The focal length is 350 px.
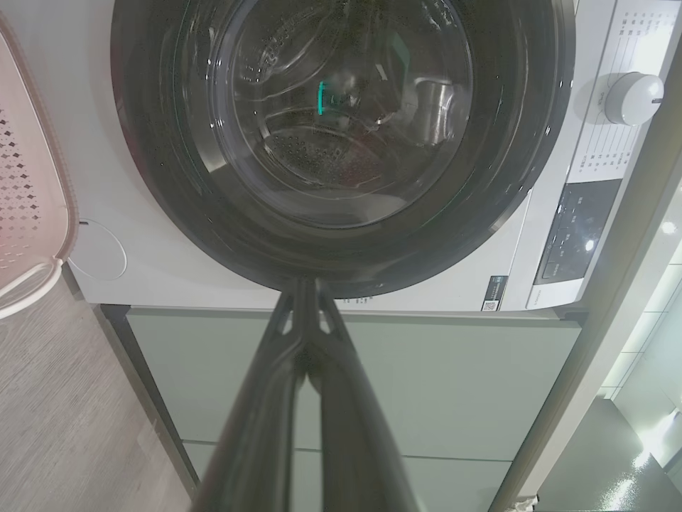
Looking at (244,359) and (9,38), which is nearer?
(9,38)

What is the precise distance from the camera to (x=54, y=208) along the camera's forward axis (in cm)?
41.6

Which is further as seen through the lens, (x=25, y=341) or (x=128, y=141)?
(x=25, y=341)

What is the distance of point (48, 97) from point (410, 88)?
1.527ft

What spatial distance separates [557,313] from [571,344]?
64 mm

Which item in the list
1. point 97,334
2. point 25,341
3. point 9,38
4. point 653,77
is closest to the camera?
point 9,38

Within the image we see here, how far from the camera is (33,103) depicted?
37.1 cm

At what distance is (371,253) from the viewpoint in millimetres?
493

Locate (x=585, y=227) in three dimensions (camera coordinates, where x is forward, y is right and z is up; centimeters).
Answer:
(50.6, 34.4, 4.0)

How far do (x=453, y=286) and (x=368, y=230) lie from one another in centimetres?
16.9

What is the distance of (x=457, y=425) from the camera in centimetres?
73.6

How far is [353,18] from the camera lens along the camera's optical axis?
407 millimetres

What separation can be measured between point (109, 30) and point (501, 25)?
434 millimetres

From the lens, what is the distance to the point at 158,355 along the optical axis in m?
0.672

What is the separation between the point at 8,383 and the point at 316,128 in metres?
0.594

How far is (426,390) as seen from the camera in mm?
686

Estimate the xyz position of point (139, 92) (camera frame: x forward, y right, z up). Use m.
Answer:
(0.384, -0.230, 0.188)

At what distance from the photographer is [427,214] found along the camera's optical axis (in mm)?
467

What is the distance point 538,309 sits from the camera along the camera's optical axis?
0.598 metres

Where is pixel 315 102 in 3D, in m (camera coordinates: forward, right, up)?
(0.454, -0.033, 0.198)

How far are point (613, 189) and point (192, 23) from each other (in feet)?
1.841

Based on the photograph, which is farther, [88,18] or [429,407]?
[429,407]

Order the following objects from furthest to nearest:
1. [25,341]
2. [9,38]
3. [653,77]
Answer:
[25,341]
[653,77]
[9,38]
